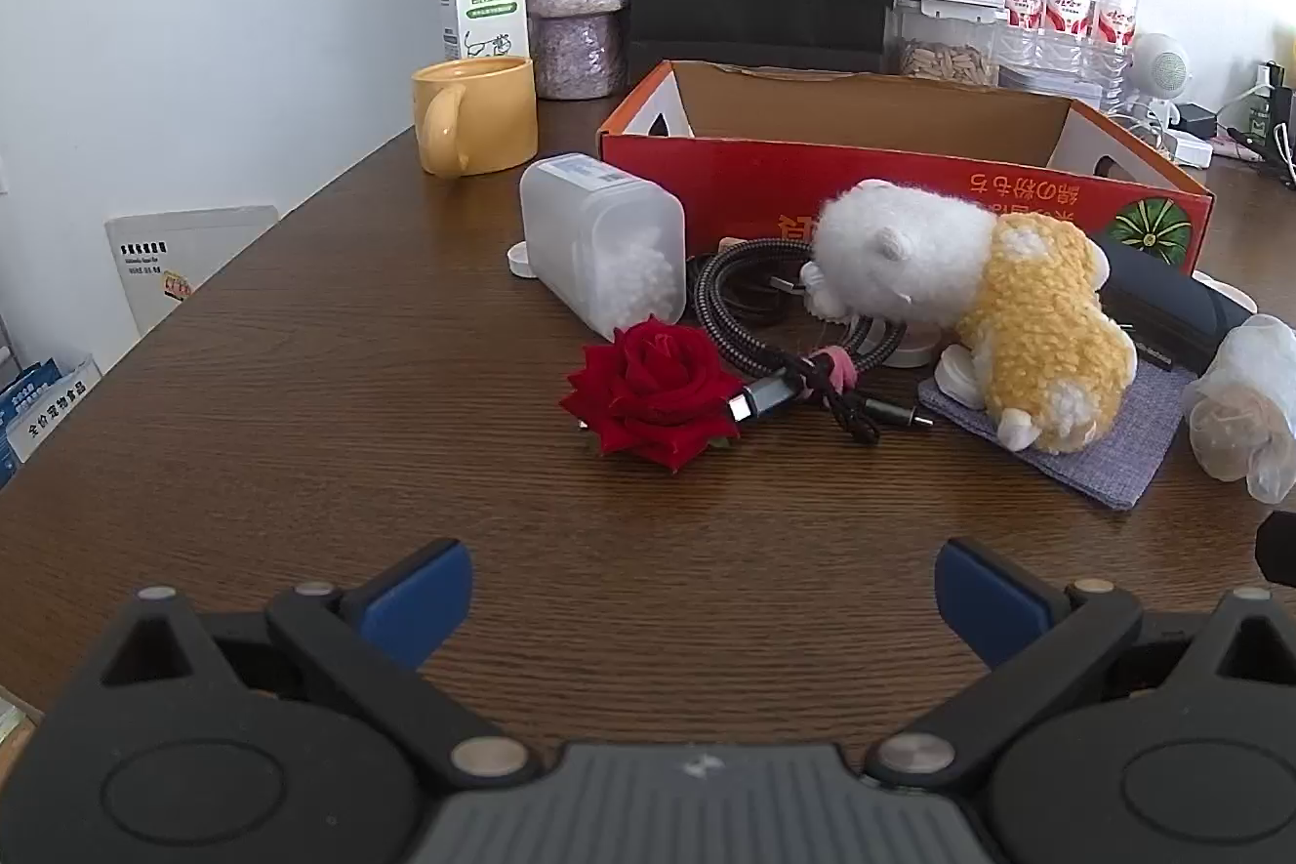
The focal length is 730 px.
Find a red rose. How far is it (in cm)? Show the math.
Position in the image: (653, 389)
Opposite edges: (599, 436), (716, 350)
Apparent span = √((716 − 599)² + (436 − 350)²) = 145 px
True span ≈ 5.1 cm
Depth = focal length × true span / apparent span = 730 × 5.1 / 145 = 25.7 cm
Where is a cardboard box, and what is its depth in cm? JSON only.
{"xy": [750, 151], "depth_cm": 33.4}
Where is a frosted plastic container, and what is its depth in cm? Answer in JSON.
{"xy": [604, 234], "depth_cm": 29.0}
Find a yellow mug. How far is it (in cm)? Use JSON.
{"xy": [474, 111], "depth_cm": 48.7}
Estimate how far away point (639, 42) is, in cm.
69.4
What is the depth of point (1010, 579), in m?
0.106
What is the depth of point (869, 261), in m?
0.260
